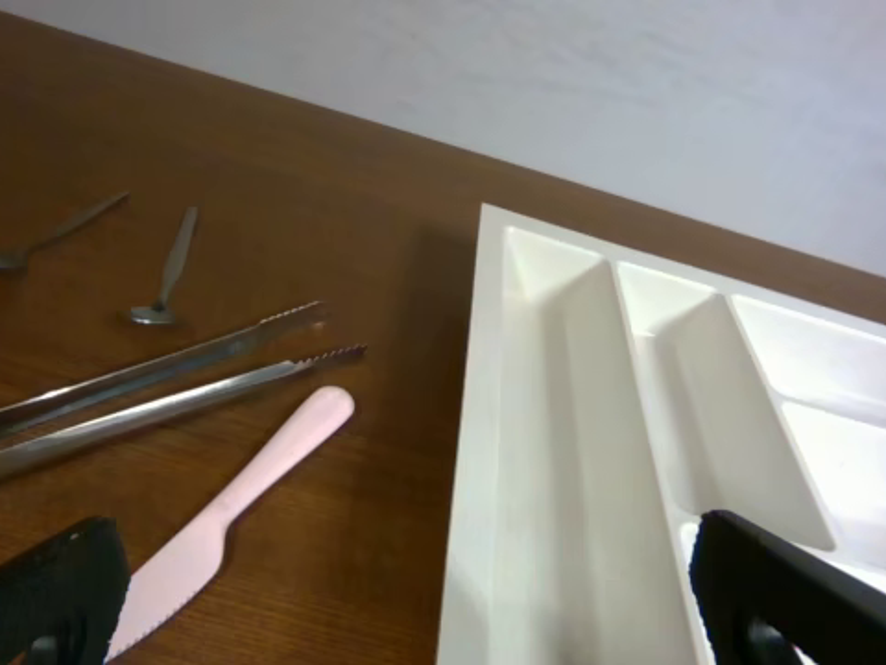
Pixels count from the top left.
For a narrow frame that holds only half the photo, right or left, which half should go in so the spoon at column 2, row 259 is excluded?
right
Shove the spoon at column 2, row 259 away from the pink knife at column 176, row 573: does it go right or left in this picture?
left
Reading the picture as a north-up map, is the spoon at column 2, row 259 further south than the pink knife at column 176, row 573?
no
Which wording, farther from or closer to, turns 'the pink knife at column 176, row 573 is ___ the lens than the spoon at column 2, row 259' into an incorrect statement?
farther from
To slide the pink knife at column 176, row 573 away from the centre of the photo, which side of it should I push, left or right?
right
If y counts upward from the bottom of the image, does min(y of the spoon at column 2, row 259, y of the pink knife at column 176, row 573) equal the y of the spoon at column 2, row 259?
no
